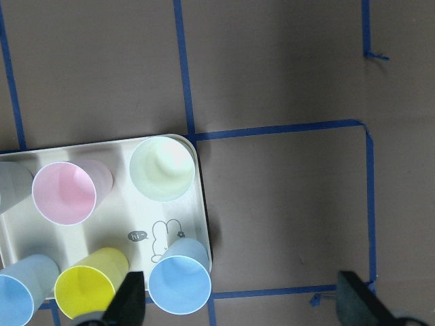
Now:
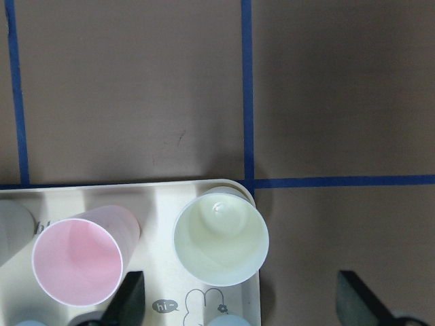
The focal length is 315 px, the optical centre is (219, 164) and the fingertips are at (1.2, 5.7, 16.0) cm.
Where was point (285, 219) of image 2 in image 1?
[221, 162]
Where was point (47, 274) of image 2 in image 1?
[44, 205]
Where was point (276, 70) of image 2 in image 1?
[204, 48]
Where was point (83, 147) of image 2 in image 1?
[65, 117]
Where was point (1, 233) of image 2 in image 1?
[9, 183]
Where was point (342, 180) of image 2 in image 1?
[260, 130]
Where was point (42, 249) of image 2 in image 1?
[40, 186]
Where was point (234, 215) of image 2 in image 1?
[179, 157]
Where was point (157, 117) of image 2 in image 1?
[118, 90]
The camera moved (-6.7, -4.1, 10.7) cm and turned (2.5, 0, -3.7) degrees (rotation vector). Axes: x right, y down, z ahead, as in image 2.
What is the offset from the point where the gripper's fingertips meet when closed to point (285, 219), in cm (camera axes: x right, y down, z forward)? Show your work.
In image 1: (221, 162)
Lens distortion: small
Without the rotation = (221, 162) rotated by (-2.5, 0, 3.7) degrees = (221, 176)
Disparity in x = 221 - 285 = -64 px
Pixels from centre = 221 - 219 = 2 px
Depth = (focal length · move right - pixels from centre · move ahead) / disparity = (315 · (-6.7) - 2 · 10.7) / (-64) = (-2110.5 - 21.4) / (-64) = -2131.9 / (-64) = 33.3 cm
Right of the camera = (x - centre x) · depth / focal length = (285 - 219) · 33.3 / 315 = 7.0 cm
Down from the camera = (y - centre y) · depth / focal length = (219 - 164) · 33.3 / 315 = 5.8 cm
Offset = (right, down, depth) - fingertips = (7.0, 5.8, 33.3) - (1.2, 5.7, 16.0) = (5.8, 0.1, 17.3) cm
Between the fingers? no
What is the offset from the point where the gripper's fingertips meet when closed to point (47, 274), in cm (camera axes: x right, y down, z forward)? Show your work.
In image 1: (44, 205)
Lens distortion: small
Without the rotation = (44, 205) rotated by (-2.5, 0, 3.7) degrees = (40, 208)
Disparity in y = 208 - 274 = -66 px
Pixels from centre = 208 - 164 = 44 px
Depth = (focal length · move down - pixels from centre · move ahead) / disparity = (315 · (-4.1) - 44 · 10.7) / (-66) = (-1291.5 - 470.8) / (-66) = -1762.3 / (-66) = 26.7 cm
Right of the camera = (x - centre x) · depth / focal length = (47 - 219) · 26.7 / 315 = -14.6 cm
Down from the camera = (y - centre y) · depth / focal length = (274 - 164) · 26.7 / 315 = 9.3 cm
Offset = (right, down, depth) - fingertips = (-14.6, 9.3, 26.7) - (1.2, 5.7, 16.0) = (-15.8, 3.6, 10.7) cm
Between the fingers? no
